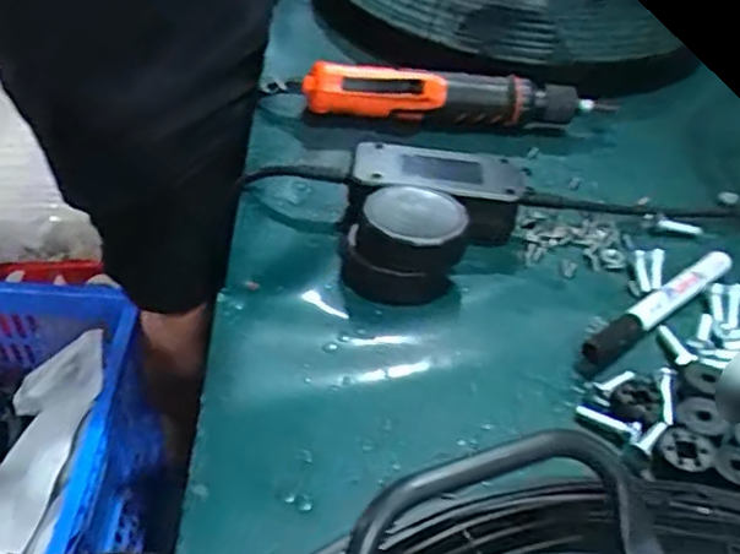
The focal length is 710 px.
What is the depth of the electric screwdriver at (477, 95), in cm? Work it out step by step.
Edges: (301, 85), (613, 111)
True size across the line of sight ≈ 28.0 cm
Size in pixels = sqrt((613 - 301)^2 + (111 - 85)^2) = 313 px
Depth = focal length * true size / size in pixels = 710 * 28.0 / 313 = 63.5 cm
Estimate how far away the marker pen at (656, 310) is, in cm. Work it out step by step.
Edges: (582, 363), (730, 255)
True size across the line of sight ≈ 11.6 cm
Size in pixels = sqrt((730 - 582)^2 + (363 - 255)^2) = 183 px
Depth = focal length * true size / size in pixels = 710 * 11.6 / 183 = 45.0 cm
